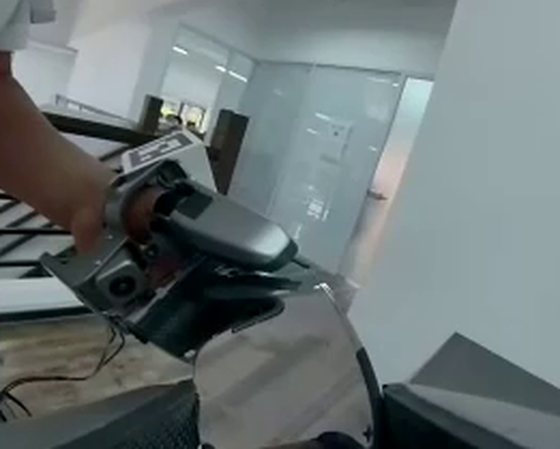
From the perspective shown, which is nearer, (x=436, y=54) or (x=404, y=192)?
(x=404, y=192)

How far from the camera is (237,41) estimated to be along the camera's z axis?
3902 millimetres

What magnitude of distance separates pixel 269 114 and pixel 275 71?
579 millimetres

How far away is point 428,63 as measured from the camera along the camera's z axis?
2699 millimetres

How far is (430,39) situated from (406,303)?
107.21 inches

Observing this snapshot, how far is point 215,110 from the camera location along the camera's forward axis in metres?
4.21

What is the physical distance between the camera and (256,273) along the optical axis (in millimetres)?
187

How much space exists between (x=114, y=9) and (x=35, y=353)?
391.8cm

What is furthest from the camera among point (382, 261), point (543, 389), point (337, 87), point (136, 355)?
point (337, 87)

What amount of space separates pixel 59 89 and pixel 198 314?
20.928 ft

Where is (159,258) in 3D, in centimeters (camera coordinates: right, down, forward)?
(-8.8, 2.5, 22.8)

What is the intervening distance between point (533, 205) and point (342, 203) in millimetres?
2493

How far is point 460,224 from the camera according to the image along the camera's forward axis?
1035 millimetres

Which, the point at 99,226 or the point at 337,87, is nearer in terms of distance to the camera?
the point at 99,226

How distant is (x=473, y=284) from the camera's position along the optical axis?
1.00m

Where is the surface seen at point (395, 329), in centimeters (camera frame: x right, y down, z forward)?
(45.0, 41.3, 118.5)

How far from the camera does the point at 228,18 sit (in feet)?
12.06

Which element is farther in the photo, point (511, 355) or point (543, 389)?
point (511, 355)

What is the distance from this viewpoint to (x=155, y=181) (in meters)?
0.23

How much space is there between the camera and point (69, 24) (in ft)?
14.92

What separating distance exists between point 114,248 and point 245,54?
4.51 meters

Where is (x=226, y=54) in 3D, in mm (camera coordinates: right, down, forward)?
(-718, -2235, 3942)

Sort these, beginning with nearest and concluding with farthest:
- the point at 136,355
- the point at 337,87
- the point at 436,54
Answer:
the point at 136,355 → the point at 436,54 → the point at 337,87
